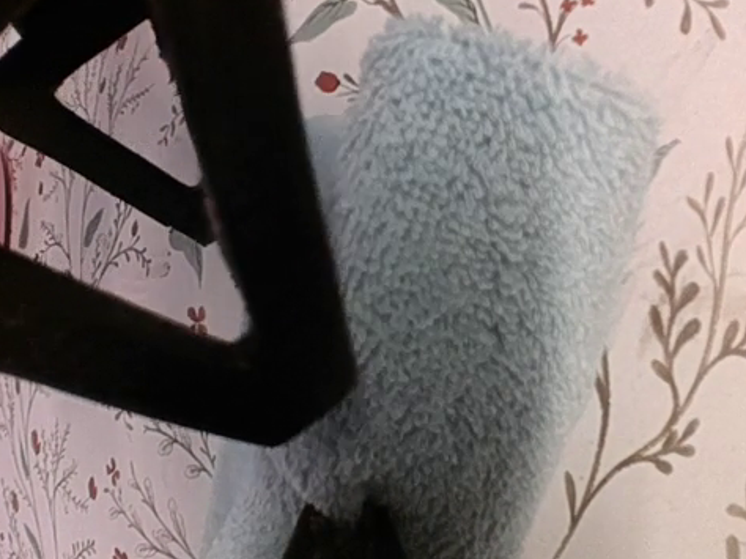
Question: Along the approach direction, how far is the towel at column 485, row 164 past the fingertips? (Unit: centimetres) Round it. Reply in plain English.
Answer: To be level with the towel at column 485, row 164, the gripper must still advance 6 centimetres.

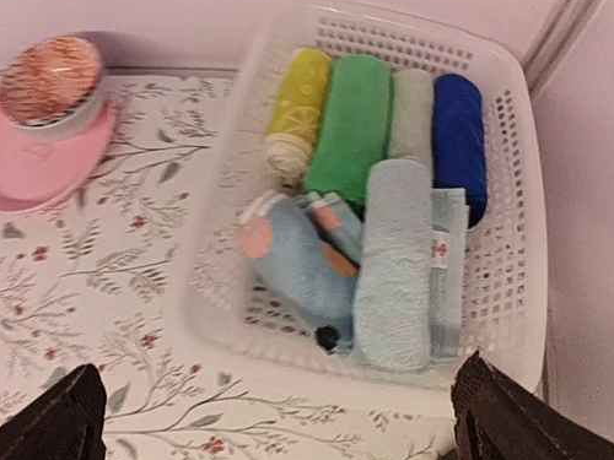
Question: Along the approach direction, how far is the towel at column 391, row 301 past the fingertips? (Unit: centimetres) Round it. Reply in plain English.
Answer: To be level with the towel at column 391, row 301, the gripper must still advance 14 centimetres.

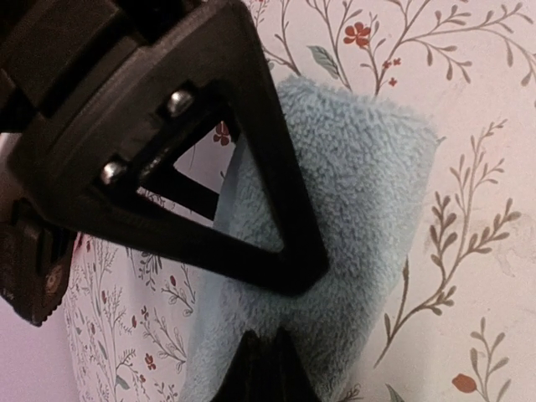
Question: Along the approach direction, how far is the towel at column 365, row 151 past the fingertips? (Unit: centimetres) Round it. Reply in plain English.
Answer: To be level with the towel at column 365, row 151, the gripper must still advance 5 centimetres.

